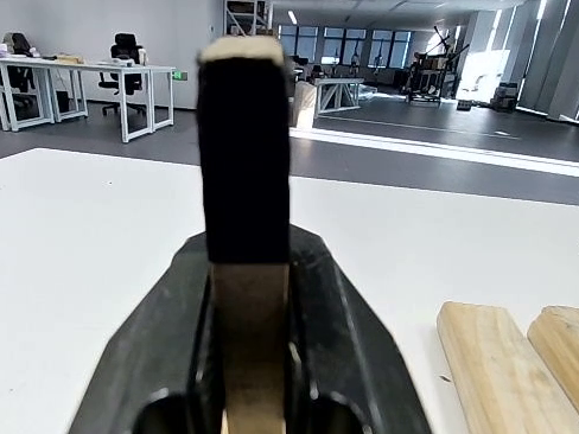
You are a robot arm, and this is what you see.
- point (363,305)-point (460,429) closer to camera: Point (363,305)
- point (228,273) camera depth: 6.0 cm
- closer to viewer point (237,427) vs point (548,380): Point (237,427)
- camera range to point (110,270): 22.9 cm
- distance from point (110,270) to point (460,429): 20.8 cm
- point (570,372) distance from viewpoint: 18.7 cm
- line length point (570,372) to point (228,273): 20.6 cm
